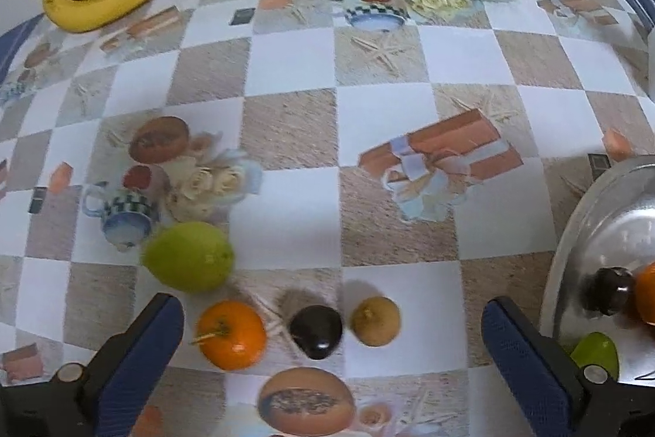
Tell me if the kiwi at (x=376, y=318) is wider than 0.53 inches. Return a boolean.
True
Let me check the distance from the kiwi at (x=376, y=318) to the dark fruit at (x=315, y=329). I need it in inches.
1.2
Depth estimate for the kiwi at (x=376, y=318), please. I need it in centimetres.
16.1
